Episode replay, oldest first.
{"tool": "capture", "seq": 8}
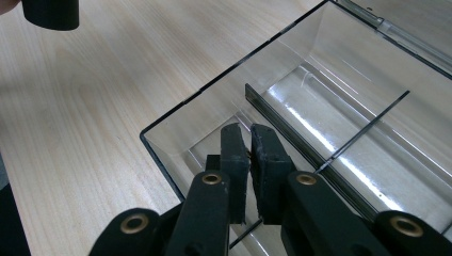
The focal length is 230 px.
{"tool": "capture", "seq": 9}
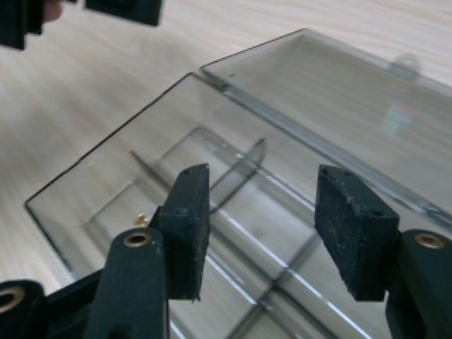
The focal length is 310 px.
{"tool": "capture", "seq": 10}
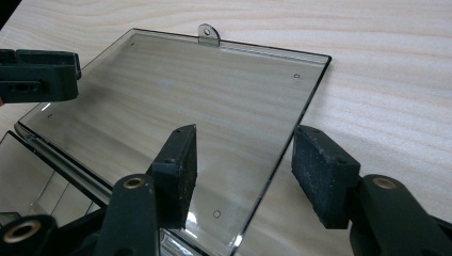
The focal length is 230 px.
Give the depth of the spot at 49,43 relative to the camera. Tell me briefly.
Roughly 28.5 cm from the viewpoint.

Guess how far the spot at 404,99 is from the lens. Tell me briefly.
The spot at 404,99 sits about 11.6 cm away.

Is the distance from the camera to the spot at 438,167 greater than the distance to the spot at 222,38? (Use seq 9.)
no

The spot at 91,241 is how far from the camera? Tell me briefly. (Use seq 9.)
Close to 19.6 cm.

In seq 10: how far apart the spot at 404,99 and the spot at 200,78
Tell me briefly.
It comes to 12.4 cm.

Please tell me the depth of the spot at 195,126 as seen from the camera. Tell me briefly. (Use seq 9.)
Maybe 23.2 cm.

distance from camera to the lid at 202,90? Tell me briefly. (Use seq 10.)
Somewhere near 16.7 cm.

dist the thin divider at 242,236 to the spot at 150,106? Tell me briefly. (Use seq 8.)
That's roughly 10.5 cm.

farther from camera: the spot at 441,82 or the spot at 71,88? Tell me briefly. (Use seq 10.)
Farther: the spot at 71,88

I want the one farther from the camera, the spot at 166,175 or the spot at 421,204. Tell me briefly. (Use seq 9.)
The spot at 166,175 lies farther out.

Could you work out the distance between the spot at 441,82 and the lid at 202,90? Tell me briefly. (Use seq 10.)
I get 13.3 cm.

